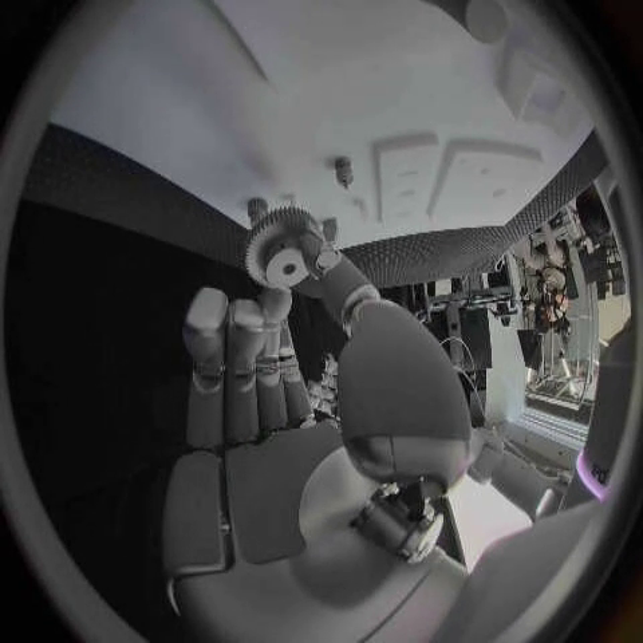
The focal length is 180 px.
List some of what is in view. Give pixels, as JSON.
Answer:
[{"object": "small gear", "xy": [283, 249]}]

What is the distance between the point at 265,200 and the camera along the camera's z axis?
0.165 m

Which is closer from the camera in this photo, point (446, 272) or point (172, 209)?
point (172, 209)

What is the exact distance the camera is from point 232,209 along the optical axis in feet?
0.548

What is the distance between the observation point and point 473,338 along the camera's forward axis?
0.903 m

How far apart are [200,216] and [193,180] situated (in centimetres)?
5.6

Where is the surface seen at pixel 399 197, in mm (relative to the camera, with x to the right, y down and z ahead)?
(87, -103, 161)

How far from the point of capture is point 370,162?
128 mm

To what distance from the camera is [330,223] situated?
0.678ft

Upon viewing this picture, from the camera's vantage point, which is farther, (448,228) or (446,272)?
(446,272)

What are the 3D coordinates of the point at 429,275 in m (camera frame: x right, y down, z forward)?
(0.347, -0.111, 0.489)

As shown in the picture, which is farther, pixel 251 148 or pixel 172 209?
pixel 172 209

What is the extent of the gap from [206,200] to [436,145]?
0.207 m

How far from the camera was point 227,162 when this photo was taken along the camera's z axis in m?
0.112

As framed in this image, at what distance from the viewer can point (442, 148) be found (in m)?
0.100

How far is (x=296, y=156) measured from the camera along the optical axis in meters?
0.119

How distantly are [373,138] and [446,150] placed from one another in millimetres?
66
